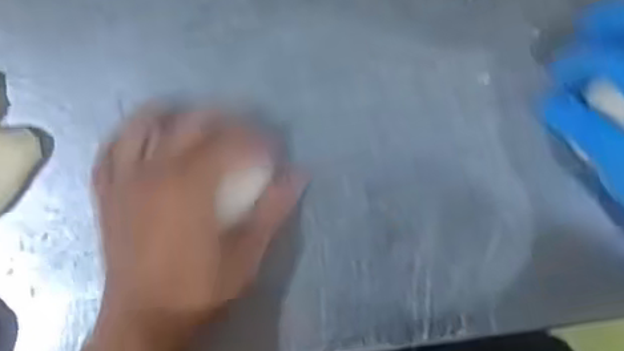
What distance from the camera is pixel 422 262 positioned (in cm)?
46.3

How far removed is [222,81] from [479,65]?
147 mm

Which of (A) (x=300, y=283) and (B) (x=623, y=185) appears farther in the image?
(A) (x=300, y=283)

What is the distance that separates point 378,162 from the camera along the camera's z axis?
466 mm

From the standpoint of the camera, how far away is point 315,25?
46.7 cm

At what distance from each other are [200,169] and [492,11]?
0.188m

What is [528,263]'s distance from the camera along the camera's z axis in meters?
0.460

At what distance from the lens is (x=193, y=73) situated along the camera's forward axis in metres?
0.477

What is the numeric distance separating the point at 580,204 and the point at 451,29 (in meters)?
0.117

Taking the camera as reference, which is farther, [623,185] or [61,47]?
[61,47]

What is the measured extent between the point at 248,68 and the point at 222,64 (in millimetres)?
15

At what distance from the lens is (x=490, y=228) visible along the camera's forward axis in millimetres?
461

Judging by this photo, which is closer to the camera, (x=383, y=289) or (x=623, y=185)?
(x=623, y=185)

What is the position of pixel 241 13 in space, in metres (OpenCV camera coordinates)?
(-0.042, -0.096, 0.470)

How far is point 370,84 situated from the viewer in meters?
0.467

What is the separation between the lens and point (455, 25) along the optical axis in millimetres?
463

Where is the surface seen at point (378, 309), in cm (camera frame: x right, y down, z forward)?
(3.6, 7.4, 46.5)

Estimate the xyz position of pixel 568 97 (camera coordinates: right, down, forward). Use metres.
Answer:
(0.135, -0.043, 0.446)

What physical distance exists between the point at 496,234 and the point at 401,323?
0.072 meters

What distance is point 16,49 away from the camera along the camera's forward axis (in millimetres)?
481

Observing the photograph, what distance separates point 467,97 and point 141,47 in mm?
194
